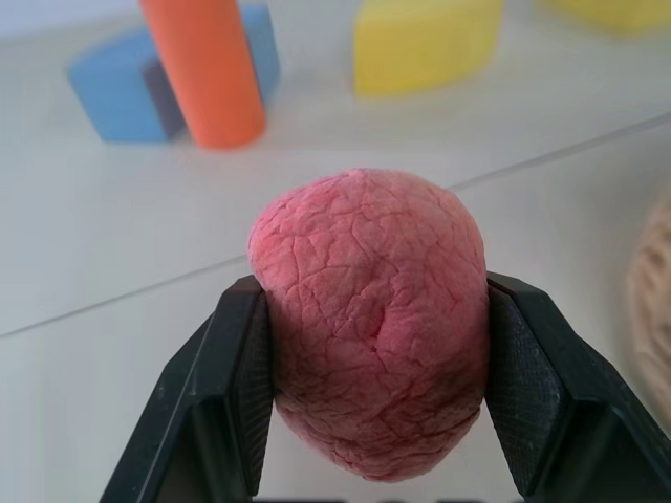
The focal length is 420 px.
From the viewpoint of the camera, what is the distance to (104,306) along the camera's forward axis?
7.71 inches

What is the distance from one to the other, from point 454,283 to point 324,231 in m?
0.03

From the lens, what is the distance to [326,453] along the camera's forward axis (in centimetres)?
8.6

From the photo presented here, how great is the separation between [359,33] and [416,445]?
0.28 meters

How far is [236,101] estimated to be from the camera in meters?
0.26

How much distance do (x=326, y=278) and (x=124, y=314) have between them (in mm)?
153

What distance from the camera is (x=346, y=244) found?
0.07m

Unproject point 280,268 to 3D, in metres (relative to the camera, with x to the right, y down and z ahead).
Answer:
(-0.010, 0.003, 0.078)

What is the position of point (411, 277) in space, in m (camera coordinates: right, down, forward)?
(0.014, 0.004, 0.074)

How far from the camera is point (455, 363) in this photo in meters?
0.08

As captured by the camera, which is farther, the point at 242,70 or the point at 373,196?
the point at 242,70

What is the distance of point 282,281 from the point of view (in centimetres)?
7.7

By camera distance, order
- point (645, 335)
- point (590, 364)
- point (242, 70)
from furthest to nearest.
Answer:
point (242, 70) > point (645, 335) > point (590, 364)

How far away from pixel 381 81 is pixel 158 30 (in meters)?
0.15

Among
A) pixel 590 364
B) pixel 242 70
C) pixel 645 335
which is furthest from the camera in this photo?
pixel 242 70

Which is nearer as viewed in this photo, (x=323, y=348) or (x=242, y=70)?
(x=323, y=348)

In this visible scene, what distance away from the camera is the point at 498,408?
0.08m

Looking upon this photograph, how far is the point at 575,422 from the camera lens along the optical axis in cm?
6.0

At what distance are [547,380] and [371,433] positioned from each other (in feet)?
0.11

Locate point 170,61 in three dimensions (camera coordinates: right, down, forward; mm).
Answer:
(-95, -111, 238)

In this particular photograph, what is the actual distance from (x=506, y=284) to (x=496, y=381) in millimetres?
19

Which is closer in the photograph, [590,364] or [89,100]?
[590,364]

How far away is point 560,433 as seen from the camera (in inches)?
2.43
